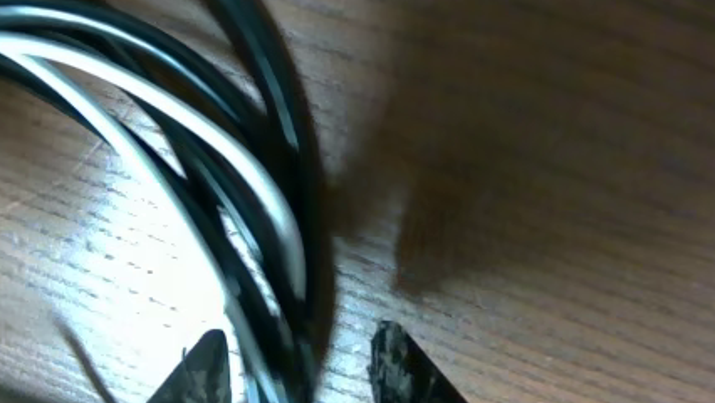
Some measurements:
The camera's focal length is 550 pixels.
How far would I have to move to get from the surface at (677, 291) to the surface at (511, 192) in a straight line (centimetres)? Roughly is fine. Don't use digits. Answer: Four centimetres.
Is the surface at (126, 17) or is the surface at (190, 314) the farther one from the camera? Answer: The surface at (190, 314).
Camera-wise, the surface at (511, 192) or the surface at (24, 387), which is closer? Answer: The surface at (511, 192).
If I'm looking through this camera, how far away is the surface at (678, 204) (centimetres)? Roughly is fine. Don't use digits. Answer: Ten centimetres.
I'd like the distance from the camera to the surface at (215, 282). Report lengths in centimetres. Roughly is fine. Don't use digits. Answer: Ten centimetres.
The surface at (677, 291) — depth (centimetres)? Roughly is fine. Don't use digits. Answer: Eleven centimetres.
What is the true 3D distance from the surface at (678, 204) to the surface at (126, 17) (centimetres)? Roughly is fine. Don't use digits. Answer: Ten centimetres.
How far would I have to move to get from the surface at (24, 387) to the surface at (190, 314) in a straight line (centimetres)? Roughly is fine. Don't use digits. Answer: Five centimetres.
